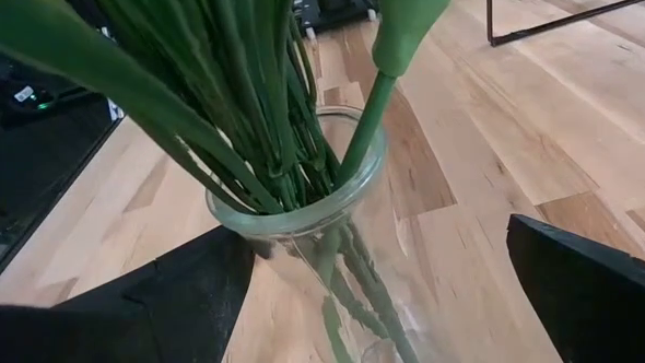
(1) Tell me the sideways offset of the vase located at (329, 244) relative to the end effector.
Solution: 0.7 in to the left
